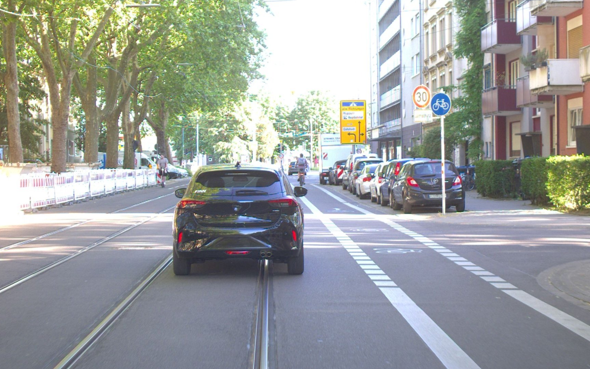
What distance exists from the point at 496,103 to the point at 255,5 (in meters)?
21.7

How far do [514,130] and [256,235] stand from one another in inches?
1614

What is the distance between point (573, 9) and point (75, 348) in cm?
3271

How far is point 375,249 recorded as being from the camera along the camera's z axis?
1923 cm

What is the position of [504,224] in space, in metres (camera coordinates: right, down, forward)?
(4.53, 0.87, 25.43)

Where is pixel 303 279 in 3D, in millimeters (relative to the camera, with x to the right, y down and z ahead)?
(110, 1178, 14616)

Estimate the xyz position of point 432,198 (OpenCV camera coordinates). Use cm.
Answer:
(373, 39, 3195)

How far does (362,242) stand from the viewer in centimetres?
2078

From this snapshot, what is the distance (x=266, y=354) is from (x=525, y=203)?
25559mm

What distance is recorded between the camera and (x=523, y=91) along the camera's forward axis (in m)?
49.9

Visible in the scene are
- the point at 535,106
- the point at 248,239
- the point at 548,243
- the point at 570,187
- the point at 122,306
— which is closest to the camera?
the point at 122,306

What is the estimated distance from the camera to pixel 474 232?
23.4 metres

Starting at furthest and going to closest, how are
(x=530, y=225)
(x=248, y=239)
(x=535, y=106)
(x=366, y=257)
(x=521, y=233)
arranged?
(x=535, y=106)
(x=530, y=225)
(x=521, y=233)
(x=366, y=257)
(x=248, y=239)

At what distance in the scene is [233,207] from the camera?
14.4 m

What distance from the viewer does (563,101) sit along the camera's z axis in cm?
4278

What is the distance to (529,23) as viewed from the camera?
45.5 m

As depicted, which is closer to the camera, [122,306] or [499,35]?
[122,306]

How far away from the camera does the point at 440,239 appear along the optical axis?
2137 cm

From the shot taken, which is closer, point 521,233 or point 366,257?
point 366,257

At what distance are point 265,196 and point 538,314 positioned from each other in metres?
4.04

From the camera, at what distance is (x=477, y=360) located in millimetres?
9004

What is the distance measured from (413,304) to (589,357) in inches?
126

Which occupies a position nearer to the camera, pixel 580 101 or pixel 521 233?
pixel 521 233
